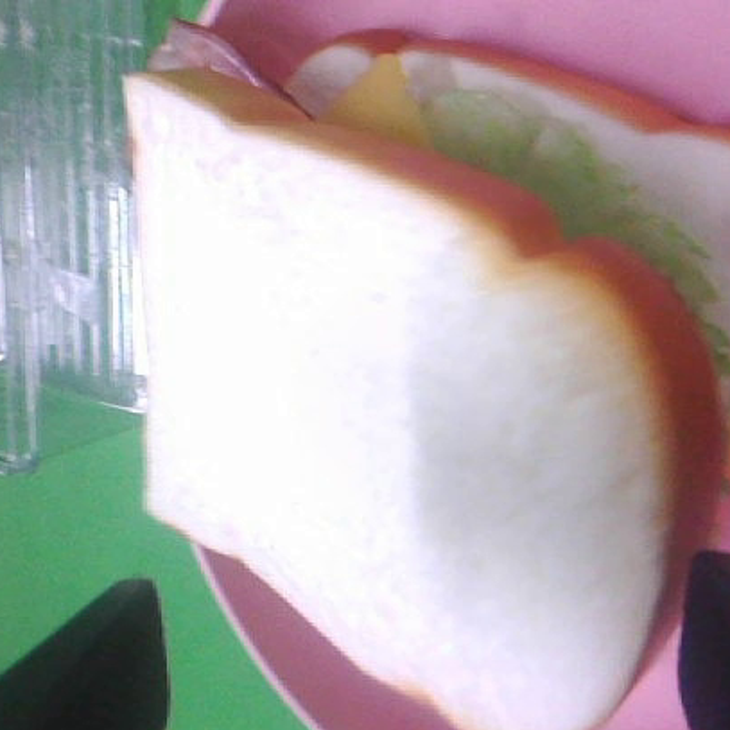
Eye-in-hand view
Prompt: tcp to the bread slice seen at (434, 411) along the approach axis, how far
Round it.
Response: ~4 cm.

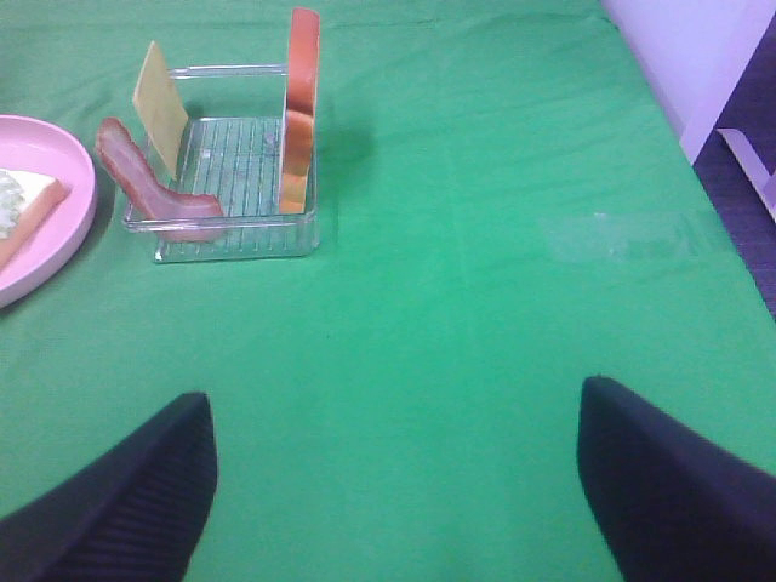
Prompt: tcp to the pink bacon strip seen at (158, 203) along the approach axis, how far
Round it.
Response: ~34 cm.

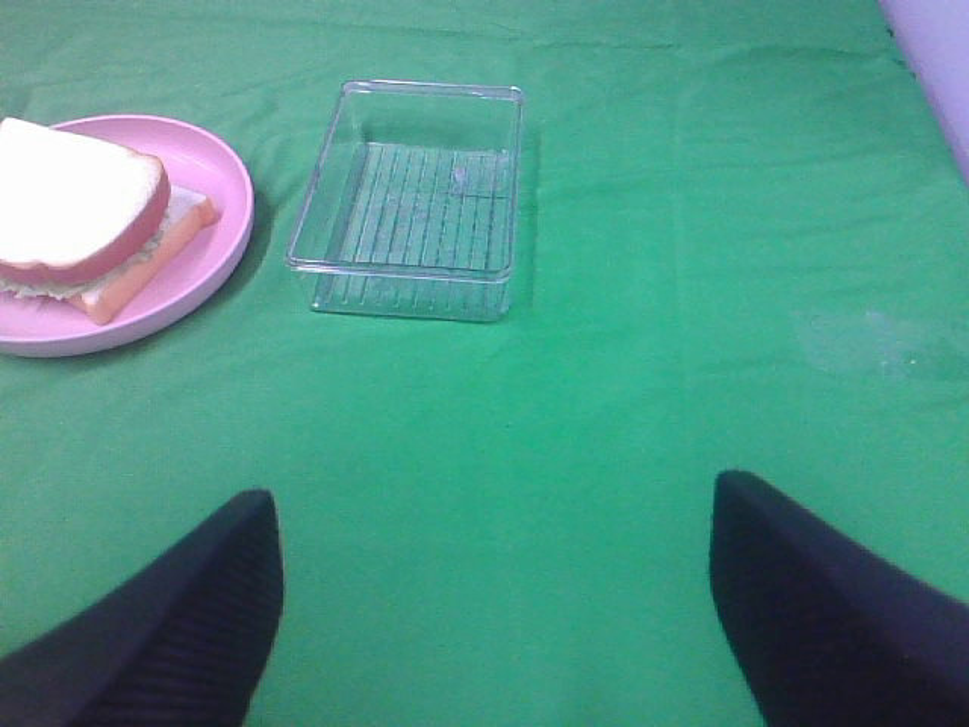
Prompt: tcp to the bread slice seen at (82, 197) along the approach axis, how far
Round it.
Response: ~35 cm.

